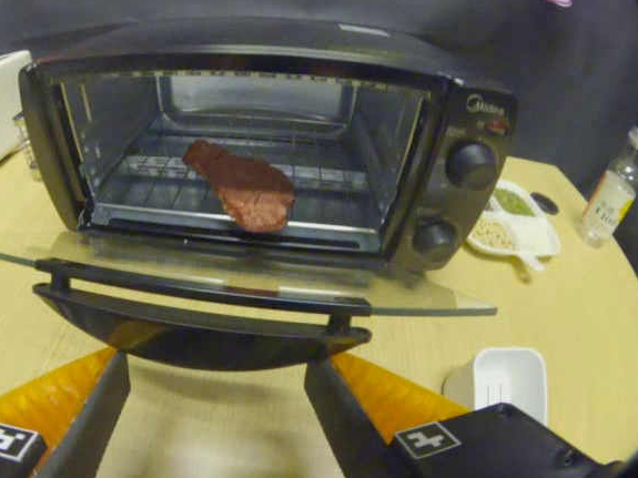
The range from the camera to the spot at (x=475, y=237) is 39 centimetres.
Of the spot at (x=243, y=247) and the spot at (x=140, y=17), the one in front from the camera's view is the spot at (x=243, y=247).
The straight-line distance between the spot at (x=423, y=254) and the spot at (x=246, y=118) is 31 centimetres.
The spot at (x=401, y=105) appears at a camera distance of 26 centimetres.
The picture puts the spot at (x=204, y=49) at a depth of 18 centimetres.
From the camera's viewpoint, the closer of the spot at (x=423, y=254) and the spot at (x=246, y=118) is the spot at (x=423, y=254).
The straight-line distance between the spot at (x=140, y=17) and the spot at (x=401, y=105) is 52 centimetres.
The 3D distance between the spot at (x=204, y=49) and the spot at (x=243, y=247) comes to 18 centimetres.
